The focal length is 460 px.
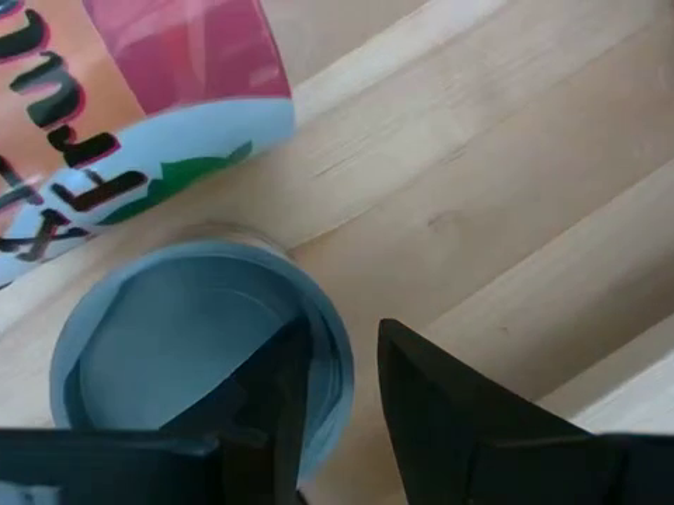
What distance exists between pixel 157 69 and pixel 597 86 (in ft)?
0.492

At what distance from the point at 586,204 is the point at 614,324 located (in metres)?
0.049

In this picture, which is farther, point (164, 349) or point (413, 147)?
point (413, 147)

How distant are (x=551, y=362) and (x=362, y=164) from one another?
0.346 feet

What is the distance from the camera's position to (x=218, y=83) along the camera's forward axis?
8.4cm

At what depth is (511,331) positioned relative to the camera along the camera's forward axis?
0.173 meters

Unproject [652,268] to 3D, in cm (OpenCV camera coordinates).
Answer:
(11.9, 0.6, 18.1)

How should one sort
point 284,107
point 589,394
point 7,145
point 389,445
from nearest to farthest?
point 7,145 → point 284,107 → point 589,394 → point 389,445

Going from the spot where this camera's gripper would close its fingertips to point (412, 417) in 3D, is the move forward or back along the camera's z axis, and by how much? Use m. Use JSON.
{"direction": "back", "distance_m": 0.028}

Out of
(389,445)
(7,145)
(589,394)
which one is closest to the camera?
(7,145)

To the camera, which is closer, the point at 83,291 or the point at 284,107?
the point at 284,107

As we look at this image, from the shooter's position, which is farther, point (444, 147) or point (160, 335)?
point (444, 147)

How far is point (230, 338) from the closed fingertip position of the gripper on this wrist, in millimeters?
30

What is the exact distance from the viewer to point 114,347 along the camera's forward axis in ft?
0.357

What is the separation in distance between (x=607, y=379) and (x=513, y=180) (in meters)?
0.069

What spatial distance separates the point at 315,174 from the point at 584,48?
0.331 ft

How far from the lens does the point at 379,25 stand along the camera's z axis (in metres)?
0.144

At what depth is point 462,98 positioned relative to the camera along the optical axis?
154 millimetres

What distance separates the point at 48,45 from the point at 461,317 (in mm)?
146

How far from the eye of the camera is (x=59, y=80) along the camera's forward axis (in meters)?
0.073

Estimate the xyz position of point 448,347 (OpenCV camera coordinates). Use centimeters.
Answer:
(4.0, 3.5, 16.9)

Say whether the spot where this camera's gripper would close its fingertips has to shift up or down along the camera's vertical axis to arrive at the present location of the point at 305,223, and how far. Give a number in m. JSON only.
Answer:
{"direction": "up", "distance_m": 0.030}

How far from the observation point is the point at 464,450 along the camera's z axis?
63 millimetres

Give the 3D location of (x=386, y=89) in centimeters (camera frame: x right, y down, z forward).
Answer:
(1.6, -5.2, 14.8)

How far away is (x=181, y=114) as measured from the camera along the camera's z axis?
0.277 ft

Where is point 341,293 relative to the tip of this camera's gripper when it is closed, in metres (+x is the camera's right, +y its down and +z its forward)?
(0.001, -0.006, 0.047)

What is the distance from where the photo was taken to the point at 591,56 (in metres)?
0.161
